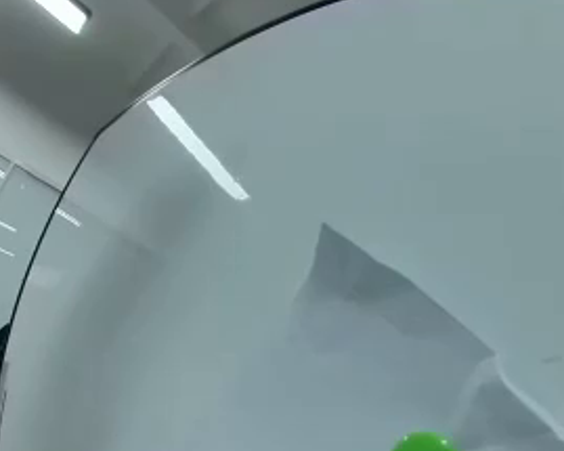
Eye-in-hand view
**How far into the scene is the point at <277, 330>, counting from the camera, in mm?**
172mm

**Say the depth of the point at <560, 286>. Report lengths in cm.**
9.5cm

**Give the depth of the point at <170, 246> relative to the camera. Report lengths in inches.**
11.5in

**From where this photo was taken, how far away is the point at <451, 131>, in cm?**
18.0cm

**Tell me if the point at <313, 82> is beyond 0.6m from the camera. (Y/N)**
N

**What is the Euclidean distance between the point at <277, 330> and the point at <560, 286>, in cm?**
14.5cm

